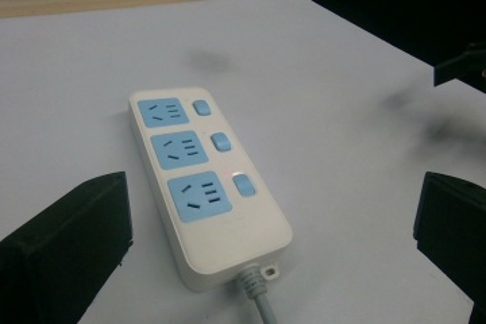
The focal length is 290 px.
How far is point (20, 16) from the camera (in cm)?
32.6
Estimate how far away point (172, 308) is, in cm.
16.8
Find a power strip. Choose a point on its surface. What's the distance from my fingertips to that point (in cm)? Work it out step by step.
Where the fingertips would meet: at (270, 181), depth ≈ 11.4 cm
Power strip: at (228, 230), depth ≈ 17.8 cm
Forward = object depth − fingertip depth = 17.8 − 11.4 = 6.4 cm
Right of the fingertips ≈ -2.0 cm
Down from the fingertips ≈ 3.4 cm
Total distance = √(forward² + right² + down²) = √(6.4² + (-2.0)² + 3.4²) = 7.5 cm
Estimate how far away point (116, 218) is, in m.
0.078
